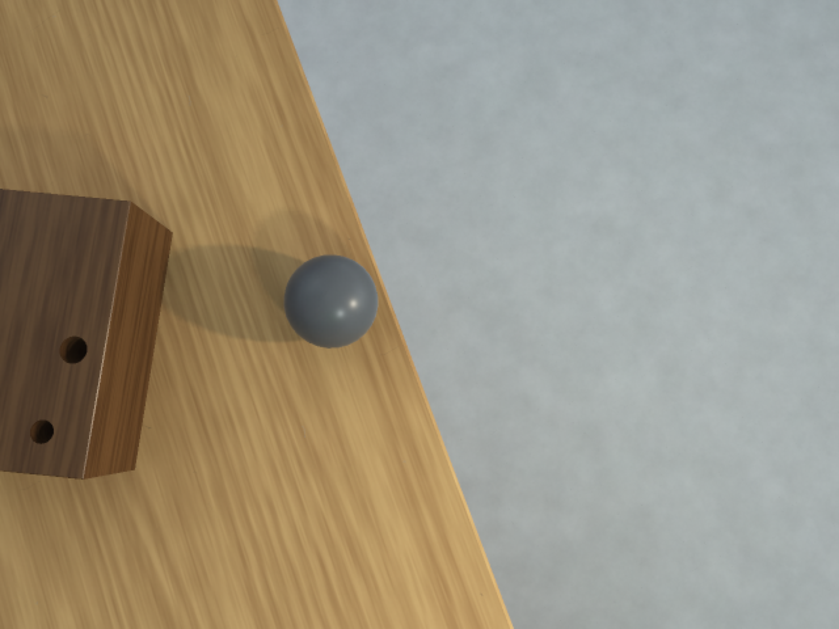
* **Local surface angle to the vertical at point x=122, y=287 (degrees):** 1
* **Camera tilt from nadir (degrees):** 9
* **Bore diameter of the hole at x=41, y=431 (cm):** 1.2
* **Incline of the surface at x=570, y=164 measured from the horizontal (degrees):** 0
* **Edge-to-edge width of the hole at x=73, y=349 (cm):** 1.5
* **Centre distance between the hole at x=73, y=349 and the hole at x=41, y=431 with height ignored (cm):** 4.5
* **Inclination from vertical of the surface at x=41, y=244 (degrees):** 90
